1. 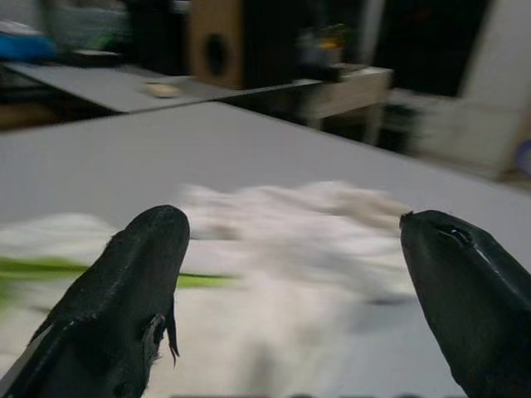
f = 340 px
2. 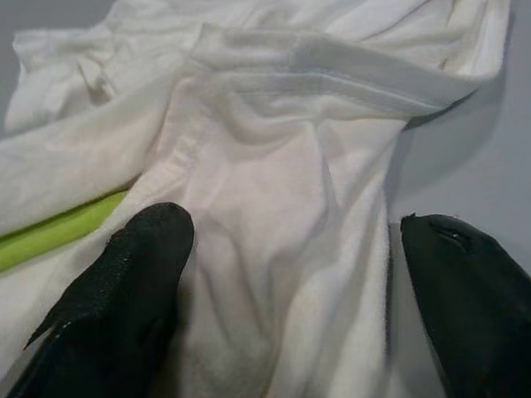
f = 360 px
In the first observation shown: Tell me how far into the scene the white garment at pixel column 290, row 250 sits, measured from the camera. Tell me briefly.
About 28.6 cm from the camera.
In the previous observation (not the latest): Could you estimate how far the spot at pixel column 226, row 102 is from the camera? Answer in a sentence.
Its depth is about 88.3 cm.
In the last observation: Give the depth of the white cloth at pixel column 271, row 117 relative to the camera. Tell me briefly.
Around 10.7 cm.
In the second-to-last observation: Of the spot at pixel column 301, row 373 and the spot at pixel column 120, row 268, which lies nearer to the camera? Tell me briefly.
The spot at pixel column 120, row 268.
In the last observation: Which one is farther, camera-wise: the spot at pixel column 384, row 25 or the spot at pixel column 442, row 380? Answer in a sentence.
The farther one is the spot at pixel column 384, row 25.
